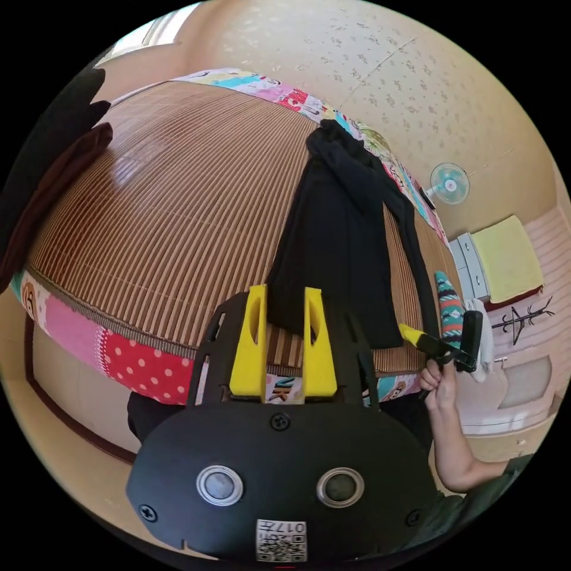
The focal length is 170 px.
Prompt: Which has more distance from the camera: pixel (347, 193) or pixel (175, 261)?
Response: pixel (347, 193)

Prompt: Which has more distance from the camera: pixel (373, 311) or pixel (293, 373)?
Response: pixel (373, 311)

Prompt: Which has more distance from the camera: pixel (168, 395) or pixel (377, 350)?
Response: pixel (377, 350)

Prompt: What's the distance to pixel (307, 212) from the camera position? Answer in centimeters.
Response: ~31.4 cm

